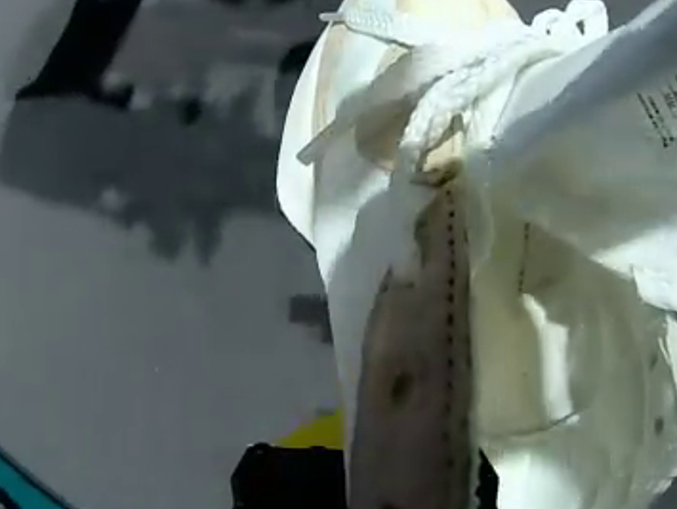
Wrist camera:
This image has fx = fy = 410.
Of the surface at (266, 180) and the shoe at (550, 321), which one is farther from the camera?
surface at (266, 180)
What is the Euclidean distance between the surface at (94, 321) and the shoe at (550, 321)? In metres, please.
0.302
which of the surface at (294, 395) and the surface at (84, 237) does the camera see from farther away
surface at (84, 237)
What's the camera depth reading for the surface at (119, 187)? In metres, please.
0.264
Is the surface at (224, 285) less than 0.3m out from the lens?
Yes
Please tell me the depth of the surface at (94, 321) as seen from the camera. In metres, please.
0.265
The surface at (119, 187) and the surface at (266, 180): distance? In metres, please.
0.120
